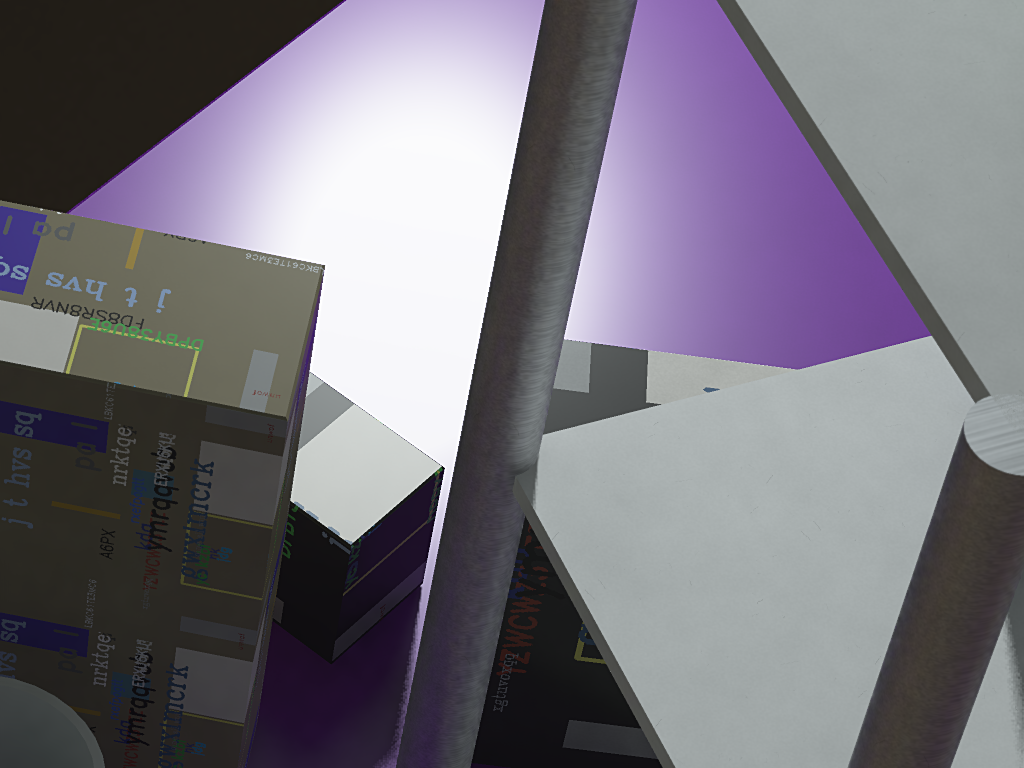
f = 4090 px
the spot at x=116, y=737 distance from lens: 1.200 meters
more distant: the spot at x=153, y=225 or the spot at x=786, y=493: The spot at x=153, y=225
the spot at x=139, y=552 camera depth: 1.135 meters
